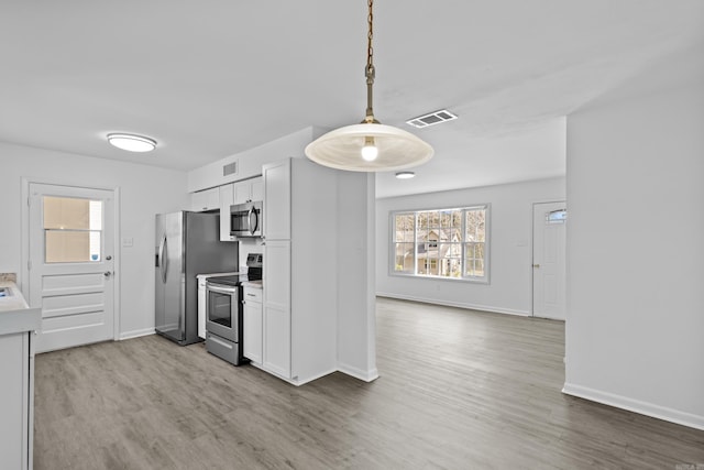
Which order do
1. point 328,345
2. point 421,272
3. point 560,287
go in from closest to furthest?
point 328,345, point 560,287, point 421,272

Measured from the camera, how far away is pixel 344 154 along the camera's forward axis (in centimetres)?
158

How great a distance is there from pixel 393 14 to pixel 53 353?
17.2ft

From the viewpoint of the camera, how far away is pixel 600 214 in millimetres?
2924

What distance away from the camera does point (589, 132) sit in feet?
9.79

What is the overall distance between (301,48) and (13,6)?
1406 mm

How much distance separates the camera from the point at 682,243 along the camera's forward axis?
102 inches

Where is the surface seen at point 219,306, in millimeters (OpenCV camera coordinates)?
(-1584, 855, 4125)

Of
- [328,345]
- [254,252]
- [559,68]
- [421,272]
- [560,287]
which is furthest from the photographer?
[421,272]

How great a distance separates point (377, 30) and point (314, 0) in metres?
0.39

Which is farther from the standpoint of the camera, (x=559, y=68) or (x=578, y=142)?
(x=578, y=142)

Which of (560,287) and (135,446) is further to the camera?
(560,287)

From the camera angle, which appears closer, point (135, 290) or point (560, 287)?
point (135, 290)

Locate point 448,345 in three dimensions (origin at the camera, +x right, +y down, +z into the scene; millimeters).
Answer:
(1276, 1458, 4574)

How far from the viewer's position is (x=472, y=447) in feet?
7.59

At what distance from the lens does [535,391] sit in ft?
10.4

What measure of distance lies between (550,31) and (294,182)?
227cm

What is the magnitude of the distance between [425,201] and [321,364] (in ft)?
16.8

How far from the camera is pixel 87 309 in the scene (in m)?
4.55

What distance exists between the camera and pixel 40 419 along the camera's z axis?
2.67 metres

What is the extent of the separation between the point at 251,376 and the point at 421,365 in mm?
1815

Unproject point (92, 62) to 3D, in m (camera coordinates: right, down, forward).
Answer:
(-1.67, -1.11, 2.22)

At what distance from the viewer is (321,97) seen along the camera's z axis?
275cm
